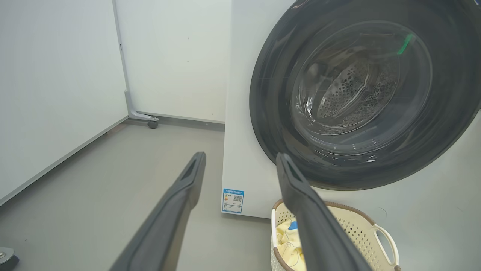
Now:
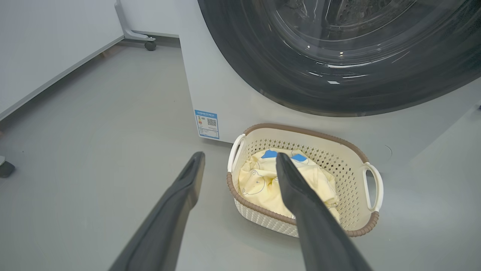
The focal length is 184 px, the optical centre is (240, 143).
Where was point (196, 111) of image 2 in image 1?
[224, 189]
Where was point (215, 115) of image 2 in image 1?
[242, 192]
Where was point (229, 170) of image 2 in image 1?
[276, 245]
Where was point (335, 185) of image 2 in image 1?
hidden
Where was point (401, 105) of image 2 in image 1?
[391, 180]
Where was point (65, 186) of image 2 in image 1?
out of view
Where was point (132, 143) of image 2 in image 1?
hidden
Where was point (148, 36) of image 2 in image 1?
[152, 116]
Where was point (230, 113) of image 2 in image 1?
[257, 190]
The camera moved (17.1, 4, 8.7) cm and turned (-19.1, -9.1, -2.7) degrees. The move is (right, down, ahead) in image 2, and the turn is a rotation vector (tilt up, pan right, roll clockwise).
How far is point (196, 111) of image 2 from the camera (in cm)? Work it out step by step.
In image 1: (224, 189)
Lens distortion: small
With the camera's turn undone = (224, 189) rotated by (19.1, 9.1, 2.7) degrees = (253, 126)
Parallax in x = 253 - 196 = 57 px
Pixels from centre = 253 - 240 = 13 px
Depth = (focal length * move right - pixels from centre * move ahead) / parallax = (184 * 17.1 - 13 * 8.7) / 57 = (3146.4 - 113.1) / 57 = 3033.3 / 57 = 53.2 cm
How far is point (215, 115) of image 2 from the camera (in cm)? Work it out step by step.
In image 1: (242, 192)
Lens distortion: small
With the camera's turn undone = (242, 192) rotated by (19.1, 9.1, 2.7) degrees = (270, 130)
Parallax in x = 270 - 215 = 55 px
Pixels from centre = 270 - 240 = 30 px
Depth = (focal length * move right - pixels from centre * move ahead) / parallax = (184 * 17.1 - 30 * 8.7) / 55 = (3146.4 - 261) / 55 = 2885.4 / 55 = 52.5 cm
